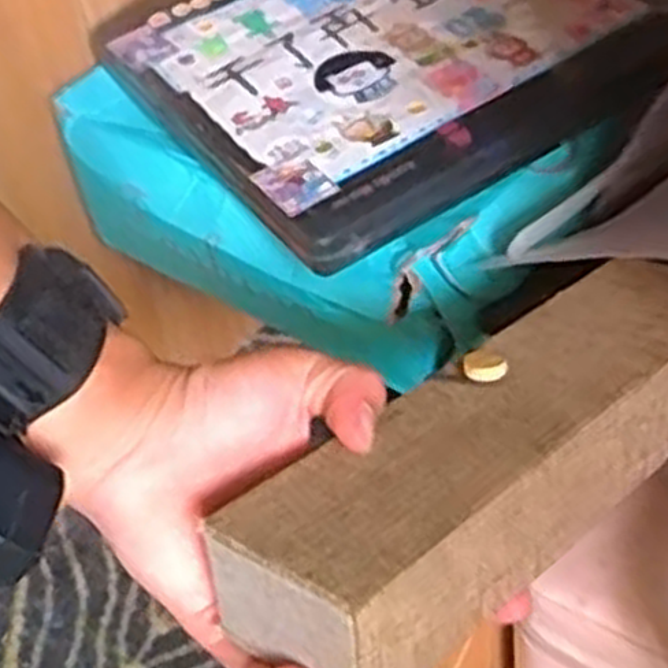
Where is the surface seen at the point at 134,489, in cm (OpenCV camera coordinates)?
(-6.2, 4.8, 33.1)

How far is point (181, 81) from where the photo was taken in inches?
23.76

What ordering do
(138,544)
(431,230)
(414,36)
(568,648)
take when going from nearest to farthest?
(138,544)
(568,648)
(431,230)
(414,36)

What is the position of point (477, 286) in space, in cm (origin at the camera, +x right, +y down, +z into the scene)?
(7.0, -2.3, 52.9)

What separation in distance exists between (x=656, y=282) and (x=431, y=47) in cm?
22.0

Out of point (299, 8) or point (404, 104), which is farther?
point (299, 8)

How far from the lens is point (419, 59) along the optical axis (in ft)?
1.939

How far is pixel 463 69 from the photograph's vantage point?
0.575 metres

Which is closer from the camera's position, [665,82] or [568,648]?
[568,648]

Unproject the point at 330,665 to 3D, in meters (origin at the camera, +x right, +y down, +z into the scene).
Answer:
(-0.001, 0.092, 0.297)

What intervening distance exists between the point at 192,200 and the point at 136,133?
2.39 inches

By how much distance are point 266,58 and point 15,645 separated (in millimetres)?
424

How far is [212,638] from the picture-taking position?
34.3cm

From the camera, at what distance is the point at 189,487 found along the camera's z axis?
1.109 ft

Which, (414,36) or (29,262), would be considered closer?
(29,262)

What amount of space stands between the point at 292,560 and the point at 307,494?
0.110 ft

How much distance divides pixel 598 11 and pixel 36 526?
453 millimetres

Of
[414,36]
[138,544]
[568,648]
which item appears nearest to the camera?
[138,544]

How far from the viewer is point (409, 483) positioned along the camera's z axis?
0.327 meters

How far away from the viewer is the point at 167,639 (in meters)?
0.710

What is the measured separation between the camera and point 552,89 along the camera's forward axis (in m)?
0.562

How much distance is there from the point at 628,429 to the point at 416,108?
0.808ft

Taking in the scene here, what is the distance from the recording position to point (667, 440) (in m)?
0.395
